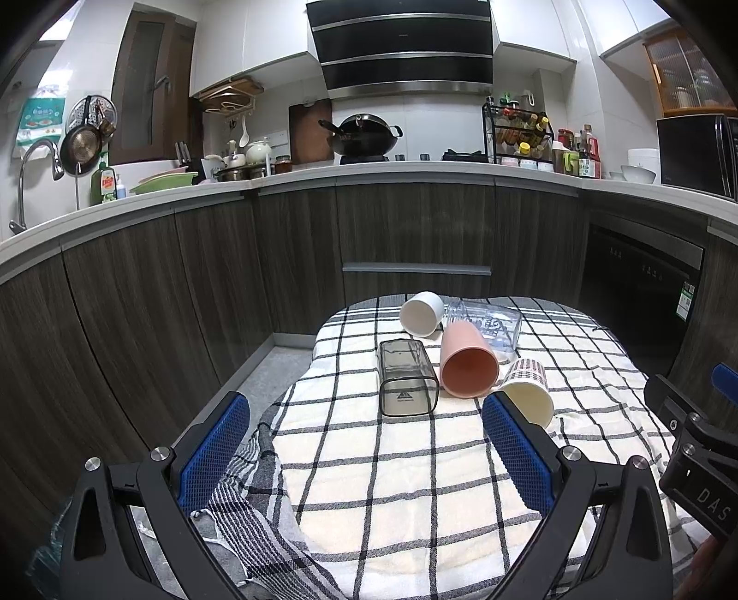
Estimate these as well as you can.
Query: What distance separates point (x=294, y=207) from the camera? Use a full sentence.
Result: Relative to the camera, point (x=294, y=207) sits at a depth of 108 centimetres.
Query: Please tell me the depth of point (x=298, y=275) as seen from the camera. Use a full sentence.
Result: Measured from the camera, point (x=298, y=275) is 122 centimetres away.
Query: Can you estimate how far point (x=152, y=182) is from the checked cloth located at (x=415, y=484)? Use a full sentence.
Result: The Euclidean distance from the checked cloth located at (x=415, y=484) to point (x=152, y=182) measures 131 centimetres.
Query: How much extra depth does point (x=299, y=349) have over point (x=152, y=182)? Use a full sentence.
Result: Along the depth axis, point (x=299, y=349) lies beyond point (x=152, y=182) by 58 centimetres.
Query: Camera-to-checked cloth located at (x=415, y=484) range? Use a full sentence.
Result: The estimated depth of the checked cloth located at (x=415, y=484) from the camera is 23 centimetres.
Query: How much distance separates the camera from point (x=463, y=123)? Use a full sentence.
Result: Point (x=463, y=123) has a depth from the camera of 125 centimetres.
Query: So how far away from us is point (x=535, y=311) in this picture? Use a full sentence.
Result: From the viewpoint of this photo, point (x=535, y=311) is 55 centimetres away.
